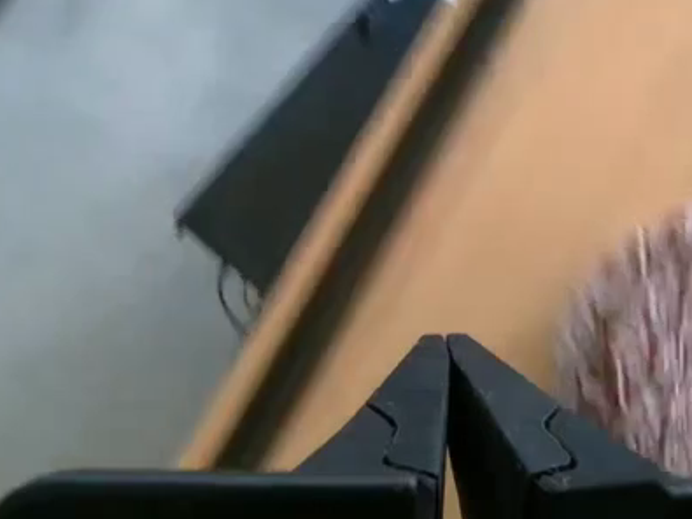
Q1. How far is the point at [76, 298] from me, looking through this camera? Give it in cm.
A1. About 124.1 cm.

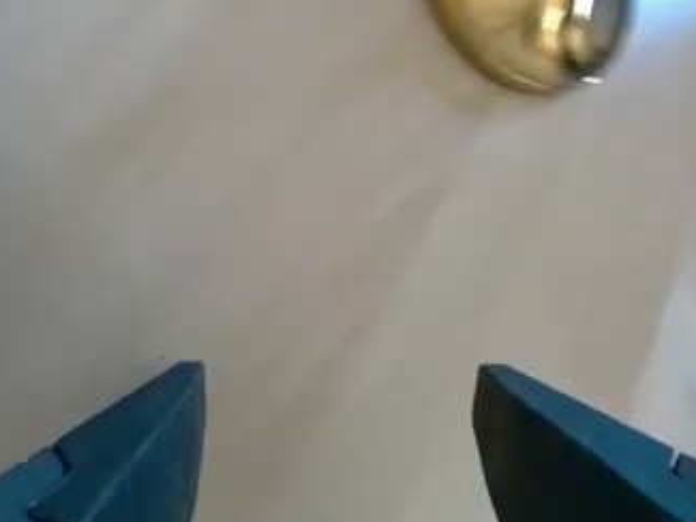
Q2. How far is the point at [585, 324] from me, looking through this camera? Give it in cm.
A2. About 17.3 cm.

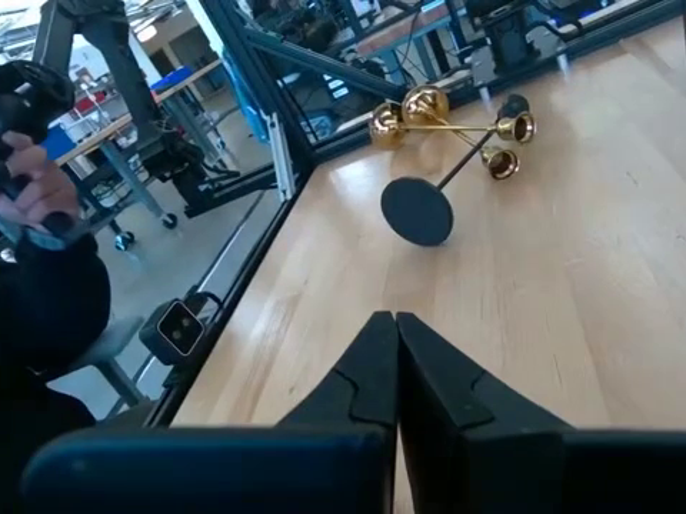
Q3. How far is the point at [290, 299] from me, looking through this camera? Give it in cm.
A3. About 46.6 cm.

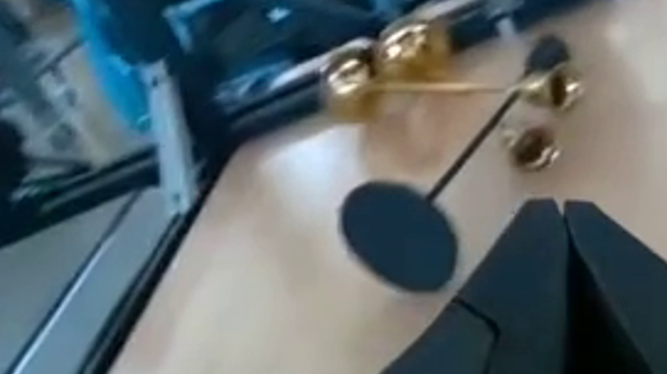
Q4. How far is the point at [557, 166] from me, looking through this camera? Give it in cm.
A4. About 47.1 cm.

